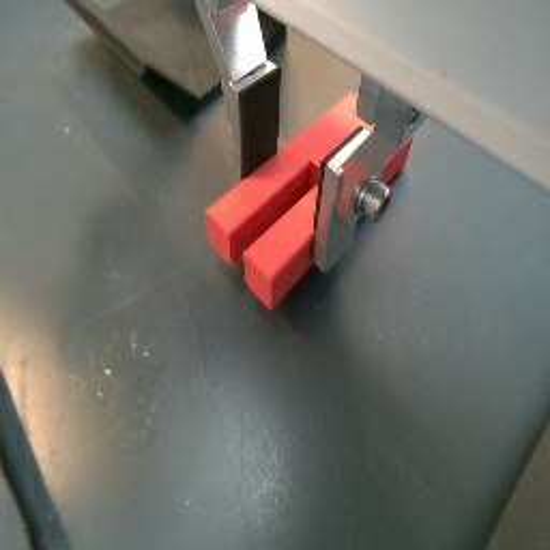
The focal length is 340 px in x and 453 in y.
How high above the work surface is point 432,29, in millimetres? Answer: 98 mm
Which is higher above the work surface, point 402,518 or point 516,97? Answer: point 516,97
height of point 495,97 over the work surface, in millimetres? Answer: 94 mm
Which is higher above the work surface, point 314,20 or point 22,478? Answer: point 314,20
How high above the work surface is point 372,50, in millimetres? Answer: 91 mm
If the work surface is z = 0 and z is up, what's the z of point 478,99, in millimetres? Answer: 93 mm
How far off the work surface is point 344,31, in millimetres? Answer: 92 mm
